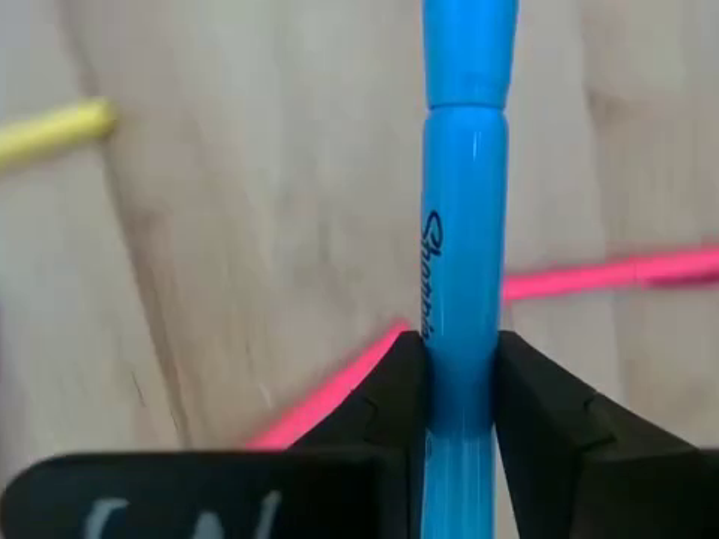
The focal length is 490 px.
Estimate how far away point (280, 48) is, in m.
0.179
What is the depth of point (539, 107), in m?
0.195
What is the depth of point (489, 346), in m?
0.095
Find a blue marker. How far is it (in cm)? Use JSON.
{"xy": [468, 24], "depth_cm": 8.3}
